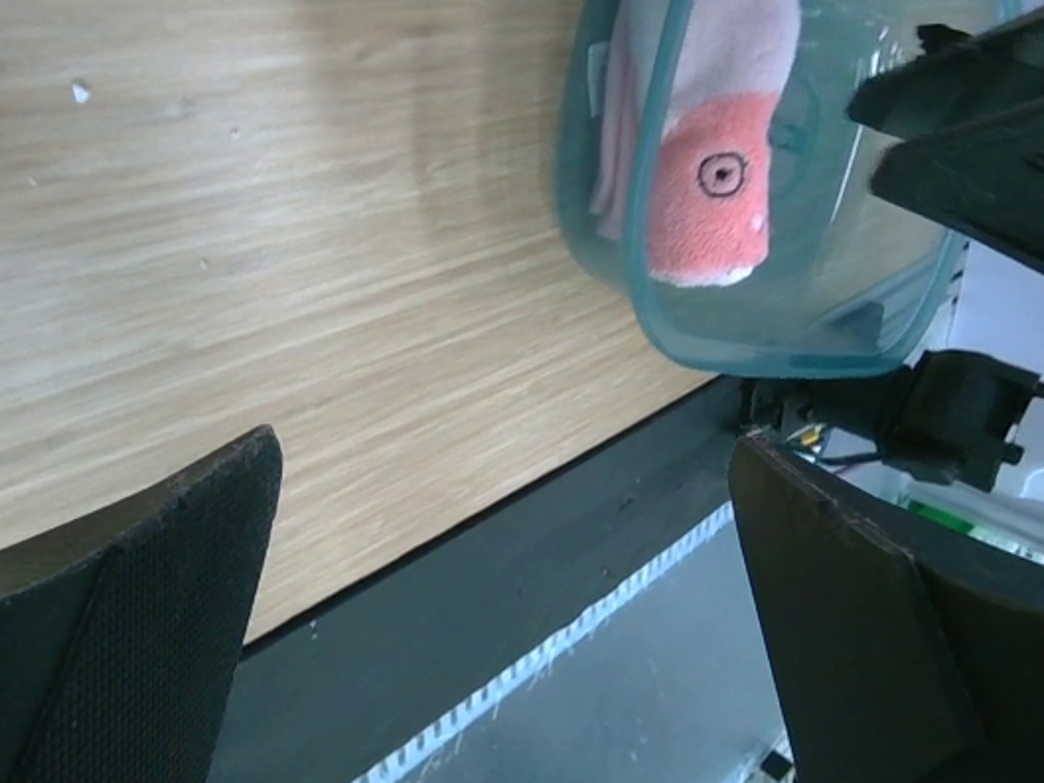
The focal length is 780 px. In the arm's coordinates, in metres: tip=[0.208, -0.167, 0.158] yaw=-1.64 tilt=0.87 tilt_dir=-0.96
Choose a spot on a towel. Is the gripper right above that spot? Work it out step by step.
Towel: pixel (709, 200)
Going straight down, the gripper lands at: (200, 276)
Error right in the picture ≈ 0.192 m
Error up in the picture ≈ 0.008 m
Picture right, in the arm's axes = (cos(yaw), sin(yaw)) = (cos(-1.64), sin(-1.64)) = (-0.069, -0.998)
Picture up, in the arm's axes = (-sin(yaw), cos(yaw)) = (0.998, -0.069)
Move = error right × picture right + error up × picture up = 0.192 × (-0.069, -0.998) + 0.008 × (0.998, -0.069) = (-0.005, -0.192) m
Target = tip + move = (0.208, -0.167) + (-0.005, -0.192) = (0.203, -0.359) m
Length of the move = √((-0.005)² + (-0.192)²) = 0.192 m
Lined up (within 0.02 m)? 0.192 ≥ 0.02, so no
